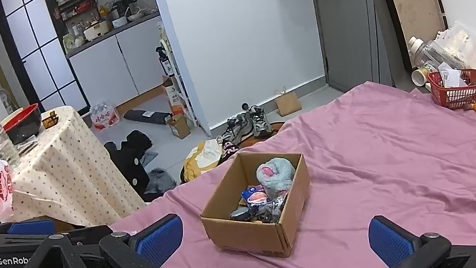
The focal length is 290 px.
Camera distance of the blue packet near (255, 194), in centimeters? 59.5
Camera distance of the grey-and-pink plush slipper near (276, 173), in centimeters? 57.6
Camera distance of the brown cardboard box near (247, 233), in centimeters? 47.1
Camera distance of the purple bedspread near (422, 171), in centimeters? 56.8
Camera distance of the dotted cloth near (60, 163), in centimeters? 60.3
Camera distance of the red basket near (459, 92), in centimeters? 71.8
